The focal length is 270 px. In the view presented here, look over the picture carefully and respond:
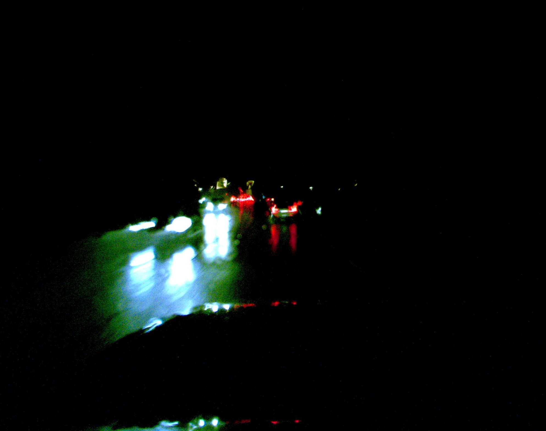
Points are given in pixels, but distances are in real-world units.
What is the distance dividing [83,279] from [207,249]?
3.39 meters

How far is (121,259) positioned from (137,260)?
60 centimetres

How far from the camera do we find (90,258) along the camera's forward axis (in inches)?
318

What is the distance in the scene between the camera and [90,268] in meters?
6.65

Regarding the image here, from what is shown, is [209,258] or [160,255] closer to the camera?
[209,258]

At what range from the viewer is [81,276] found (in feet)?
19.6

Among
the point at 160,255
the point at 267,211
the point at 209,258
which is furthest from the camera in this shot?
the point at 267,211

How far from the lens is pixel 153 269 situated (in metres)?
6.39

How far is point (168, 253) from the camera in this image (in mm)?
11104

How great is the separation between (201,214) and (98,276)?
270 inches

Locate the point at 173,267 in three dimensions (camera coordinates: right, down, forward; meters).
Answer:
(-2.35, 1.21, 6.55)

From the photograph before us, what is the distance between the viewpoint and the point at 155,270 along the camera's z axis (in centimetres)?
627

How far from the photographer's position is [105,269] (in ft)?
21.3

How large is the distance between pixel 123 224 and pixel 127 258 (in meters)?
10.8

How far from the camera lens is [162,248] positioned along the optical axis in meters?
11.3

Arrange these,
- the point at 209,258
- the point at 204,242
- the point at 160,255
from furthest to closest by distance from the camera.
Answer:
the point at 160,255 > the point at 204,242 > the point at 209,258

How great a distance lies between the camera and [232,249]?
869 cm

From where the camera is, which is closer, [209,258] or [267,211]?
[209,258]

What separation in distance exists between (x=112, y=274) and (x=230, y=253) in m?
2.89

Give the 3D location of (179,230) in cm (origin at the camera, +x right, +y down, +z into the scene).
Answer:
(-381, 59, 1121)

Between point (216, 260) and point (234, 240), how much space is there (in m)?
3.71

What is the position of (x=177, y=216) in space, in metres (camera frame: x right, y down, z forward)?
(-3.95, 0.04, 11.35)
